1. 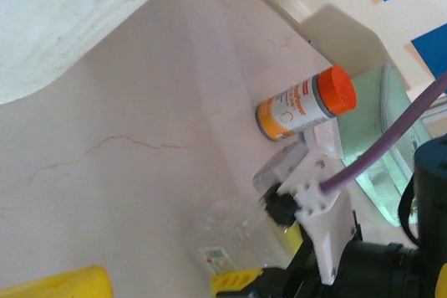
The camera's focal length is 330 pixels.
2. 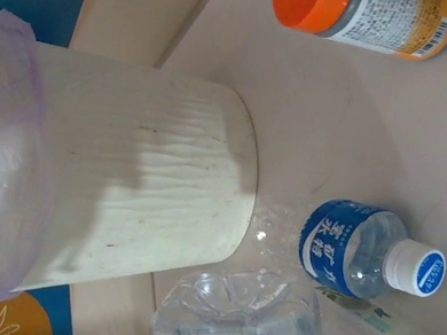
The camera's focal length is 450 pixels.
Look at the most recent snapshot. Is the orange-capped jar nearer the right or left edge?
Right.

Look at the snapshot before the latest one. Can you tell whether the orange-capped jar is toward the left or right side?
Right.

